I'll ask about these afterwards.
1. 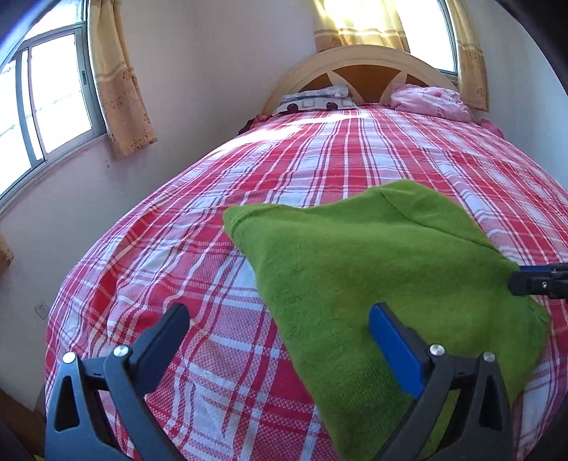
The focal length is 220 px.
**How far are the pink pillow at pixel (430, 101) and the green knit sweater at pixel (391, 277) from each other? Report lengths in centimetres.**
149.4 centimeters

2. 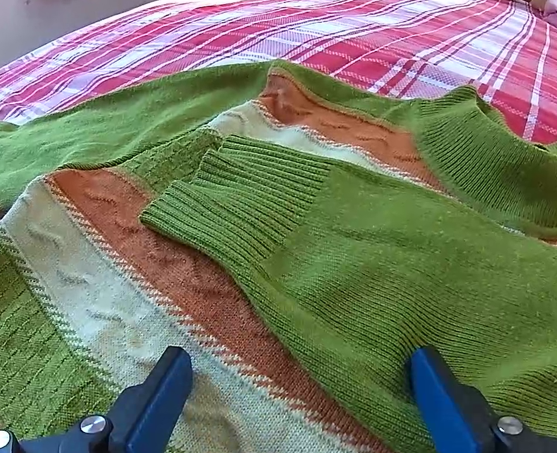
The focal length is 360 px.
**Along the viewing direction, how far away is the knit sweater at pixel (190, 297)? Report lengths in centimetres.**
12.8 centimeters

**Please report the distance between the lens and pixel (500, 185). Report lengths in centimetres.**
15.7 centimeters

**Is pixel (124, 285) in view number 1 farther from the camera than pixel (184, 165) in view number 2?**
yes

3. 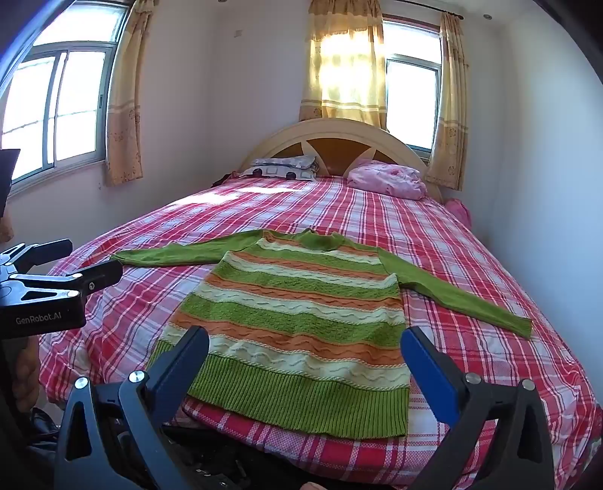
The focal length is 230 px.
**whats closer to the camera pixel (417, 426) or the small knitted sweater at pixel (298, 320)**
pixel (417, 426)

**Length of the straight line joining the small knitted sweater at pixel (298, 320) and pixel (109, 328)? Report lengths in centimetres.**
36.9 centimeters

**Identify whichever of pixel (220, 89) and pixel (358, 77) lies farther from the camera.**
pixel (220, 89)

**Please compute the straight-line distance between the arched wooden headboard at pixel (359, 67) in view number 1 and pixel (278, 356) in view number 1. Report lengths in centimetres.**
189.0 centimeters

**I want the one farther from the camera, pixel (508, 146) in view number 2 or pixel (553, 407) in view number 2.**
pixel (508, 146) in view number 2

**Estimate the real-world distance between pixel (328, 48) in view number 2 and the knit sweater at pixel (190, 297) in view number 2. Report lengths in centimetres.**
29.3 centimeters

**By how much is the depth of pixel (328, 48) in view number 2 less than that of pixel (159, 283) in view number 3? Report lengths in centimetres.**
12.3 centimeters

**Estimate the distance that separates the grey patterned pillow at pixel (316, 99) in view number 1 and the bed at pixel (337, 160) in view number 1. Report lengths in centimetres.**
115.7 centimeters

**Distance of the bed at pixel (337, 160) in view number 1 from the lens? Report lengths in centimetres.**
43.2 centimeters

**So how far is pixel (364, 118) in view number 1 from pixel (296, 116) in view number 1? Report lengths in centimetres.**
49.2 centimeters

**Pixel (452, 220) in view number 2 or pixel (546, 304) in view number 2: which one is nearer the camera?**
pixel (546, 304) in view number 2

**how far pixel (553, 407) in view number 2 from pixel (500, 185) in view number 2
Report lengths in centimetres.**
11.2 centimeters

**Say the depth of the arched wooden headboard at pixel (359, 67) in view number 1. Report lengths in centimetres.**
119.1 centimeters

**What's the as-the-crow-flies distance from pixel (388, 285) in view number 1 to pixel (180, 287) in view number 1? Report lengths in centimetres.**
20.7 centimeters

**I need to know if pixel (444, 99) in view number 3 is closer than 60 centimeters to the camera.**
no

